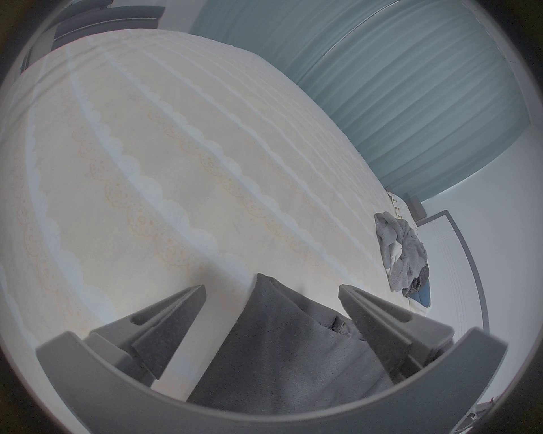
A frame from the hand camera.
* **distant one of the spot at pixel <350, 290>, the spot at pixel <195, 138>:** spot at pixel <195, 138>
* **est. distance the spot at pixel <350, 290> to the spot at pixel <195, 138> (centimetres):** 18.8
* **est. distance the spot at pixel <363, 262> to the spot at pixel <181, 108> (centimetres):** 36.6
